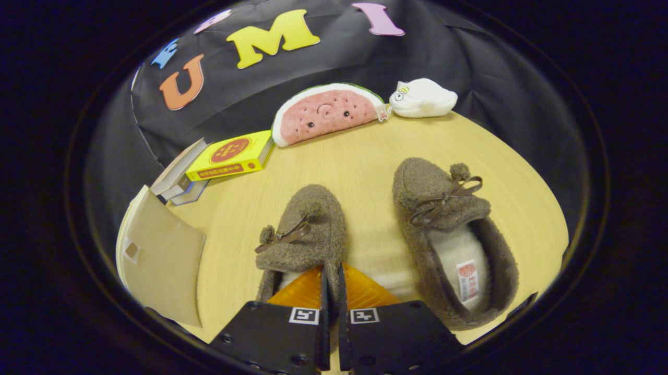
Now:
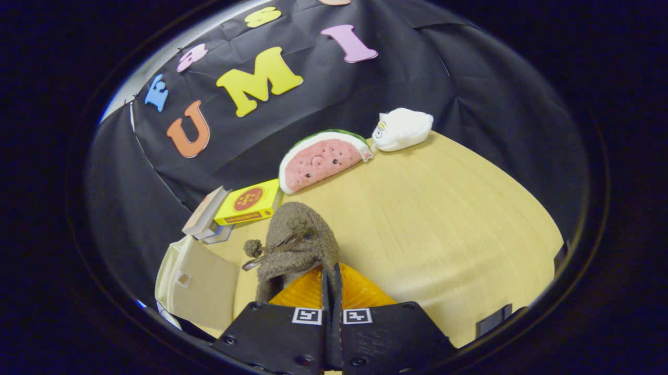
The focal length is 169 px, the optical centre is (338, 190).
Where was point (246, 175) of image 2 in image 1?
[233, 127]
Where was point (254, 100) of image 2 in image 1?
[261, 53]
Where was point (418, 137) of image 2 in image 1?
[442, 109]
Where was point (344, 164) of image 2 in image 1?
[356, 119]
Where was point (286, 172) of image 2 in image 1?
[284, 119]
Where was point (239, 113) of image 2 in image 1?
[240, 65]
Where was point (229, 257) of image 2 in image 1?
[195, 221]
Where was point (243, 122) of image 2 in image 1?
[242, 73]
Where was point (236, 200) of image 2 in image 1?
[215, 152]
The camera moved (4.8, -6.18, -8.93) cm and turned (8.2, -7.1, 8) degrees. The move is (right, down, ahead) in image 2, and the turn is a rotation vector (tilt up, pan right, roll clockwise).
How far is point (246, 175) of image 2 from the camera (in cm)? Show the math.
Same point in image 1: (233, 127)
Lens distortion: too large to triangulate
Depth by eye: about 79.1 cm
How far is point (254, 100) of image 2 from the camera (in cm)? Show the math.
Same point in image 1: (261, 53)
Lens distortion: too large to triangulate
Depth by eye: about 57.9 cm
